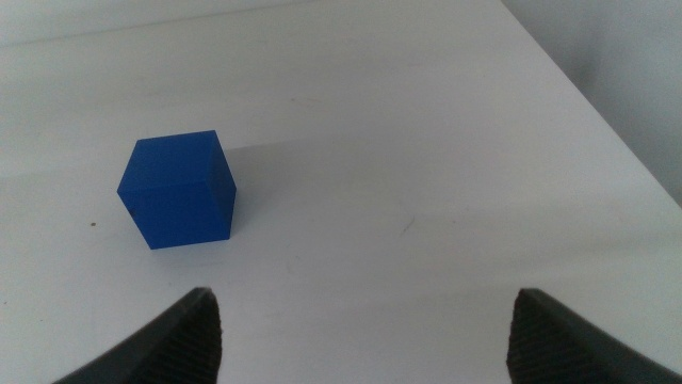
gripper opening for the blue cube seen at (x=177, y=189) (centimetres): 7
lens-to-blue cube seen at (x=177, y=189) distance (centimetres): 28
